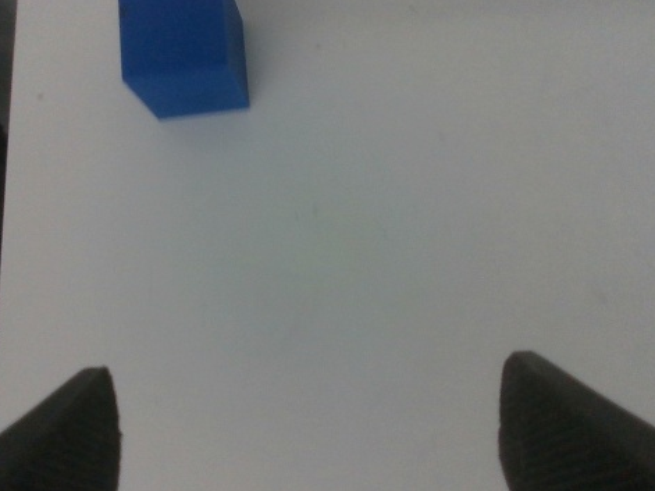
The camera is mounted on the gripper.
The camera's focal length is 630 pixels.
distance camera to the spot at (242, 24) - 35 centimeters
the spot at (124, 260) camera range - 33 centimeters
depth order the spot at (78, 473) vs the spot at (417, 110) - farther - the spot at (417, 110)
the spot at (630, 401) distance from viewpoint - 29 centimeters
